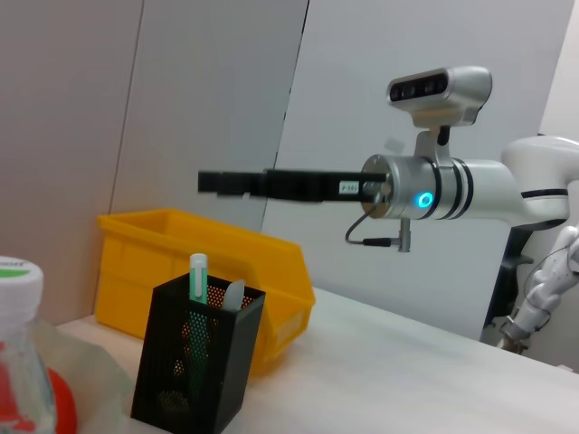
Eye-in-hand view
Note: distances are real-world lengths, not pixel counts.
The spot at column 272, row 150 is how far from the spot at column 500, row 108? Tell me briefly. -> Around 37.2 cm, point to point.
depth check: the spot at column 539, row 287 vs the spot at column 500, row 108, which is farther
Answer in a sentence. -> The farther one is the spot at column 539, row 287.
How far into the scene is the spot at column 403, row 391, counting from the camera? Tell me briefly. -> 61.0 cm, roughly.
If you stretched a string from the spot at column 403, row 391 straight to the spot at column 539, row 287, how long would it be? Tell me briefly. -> 152.7 cm or so.
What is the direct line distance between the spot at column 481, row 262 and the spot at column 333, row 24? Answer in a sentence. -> I'd say 46.2 cm.
